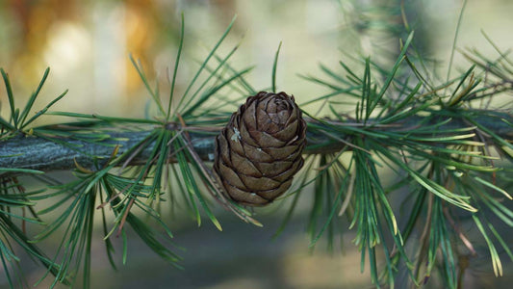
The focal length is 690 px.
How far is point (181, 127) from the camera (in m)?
0.201
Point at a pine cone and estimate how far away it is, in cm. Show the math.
Position in the image: (261, 148)
Endpoints: (239, 202), (283, 92)
Size in pixels = sqrt((283 - 239)^2 + (202 - 92)^2) = 118 px
Real size ≈ 3.0 cm
Distance from the camera = focal length * real size / size in pixels = 690 * 3.0 / 118 = 17.5 cm
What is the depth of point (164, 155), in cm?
19.1
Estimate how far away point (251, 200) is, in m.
0.183
